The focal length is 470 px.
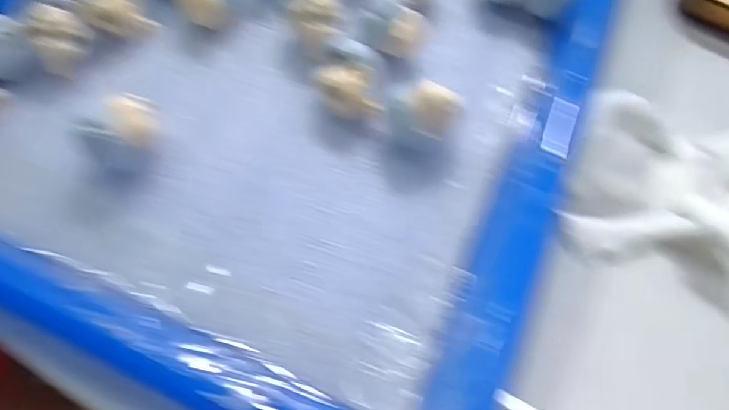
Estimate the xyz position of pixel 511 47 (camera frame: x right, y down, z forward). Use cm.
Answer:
(6.4, -6.9, 20.8)

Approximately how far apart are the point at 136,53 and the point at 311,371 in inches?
6.08

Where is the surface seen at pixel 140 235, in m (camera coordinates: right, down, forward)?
(-0.078, 0.011, 0.166)

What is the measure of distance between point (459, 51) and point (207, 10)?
0.110 metres

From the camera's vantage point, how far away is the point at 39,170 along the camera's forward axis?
0.173 metres

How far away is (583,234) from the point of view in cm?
17.1

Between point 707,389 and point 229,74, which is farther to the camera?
point 229,74

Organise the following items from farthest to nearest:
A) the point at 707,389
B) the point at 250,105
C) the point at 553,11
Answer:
the point at 553,11 > the point at 250,105 > the point at 707,389

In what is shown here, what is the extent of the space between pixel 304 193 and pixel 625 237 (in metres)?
0.117

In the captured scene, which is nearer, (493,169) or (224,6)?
(493,169)

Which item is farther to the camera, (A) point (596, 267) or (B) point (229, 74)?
(B) point (229, 74)

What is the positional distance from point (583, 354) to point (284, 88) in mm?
148

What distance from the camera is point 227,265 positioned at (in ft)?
0.522

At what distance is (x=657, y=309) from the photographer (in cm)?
16.4

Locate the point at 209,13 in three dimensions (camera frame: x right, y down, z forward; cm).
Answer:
(-6.6, -8.2, 20.3)

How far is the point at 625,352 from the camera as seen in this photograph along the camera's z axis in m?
0.158

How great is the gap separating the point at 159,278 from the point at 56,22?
0.369 ft

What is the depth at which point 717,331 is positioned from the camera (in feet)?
0.521

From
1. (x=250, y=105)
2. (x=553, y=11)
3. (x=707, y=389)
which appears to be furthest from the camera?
(x=553, y=11)

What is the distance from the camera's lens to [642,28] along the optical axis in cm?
22.2

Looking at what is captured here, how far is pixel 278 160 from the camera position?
0.179 m

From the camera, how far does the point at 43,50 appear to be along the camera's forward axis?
0.608ft

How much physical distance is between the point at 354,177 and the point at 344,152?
0.46 inches
